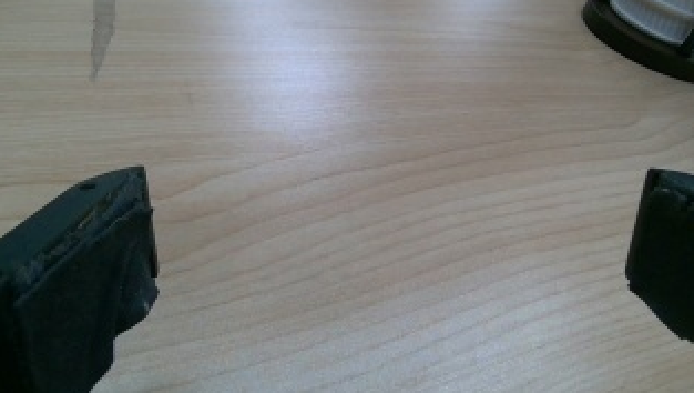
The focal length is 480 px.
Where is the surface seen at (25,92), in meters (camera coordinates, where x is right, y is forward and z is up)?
(-0.119, 0.174, 0.038)

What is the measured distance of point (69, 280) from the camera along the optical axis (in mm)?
63

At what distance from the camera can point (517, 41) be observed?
0.890 ft

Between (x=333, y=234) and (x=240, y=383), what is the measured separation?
5.3 centimetres

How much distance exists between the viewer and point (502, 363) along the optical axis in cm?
13.3

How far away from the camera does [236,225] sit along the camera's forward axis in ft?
0.490

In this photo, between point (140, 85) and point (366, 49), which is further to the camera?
point (366, 49)

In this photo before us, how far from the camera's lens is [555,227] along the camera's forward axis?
0.566 ft

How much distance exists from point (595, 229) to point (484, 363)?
75mm

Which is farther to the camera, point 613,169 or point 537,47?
point 537,47

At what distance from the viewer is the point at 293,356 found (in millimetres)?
124

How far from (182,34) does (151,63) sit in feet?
0.089

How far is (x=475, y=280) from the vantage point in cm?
15.0

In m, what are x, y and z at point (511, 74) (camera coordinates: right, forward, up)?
(0.083, 0.243, 0.062)

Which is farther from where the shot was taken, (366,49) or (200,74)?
(366,49)

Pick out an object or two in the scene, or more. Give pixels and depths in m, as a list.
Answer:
- holder [681, 47]: 0.266 m

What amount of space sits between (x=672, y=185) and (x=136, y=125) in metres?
0.161

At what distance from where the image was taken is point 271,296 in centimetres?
13.5
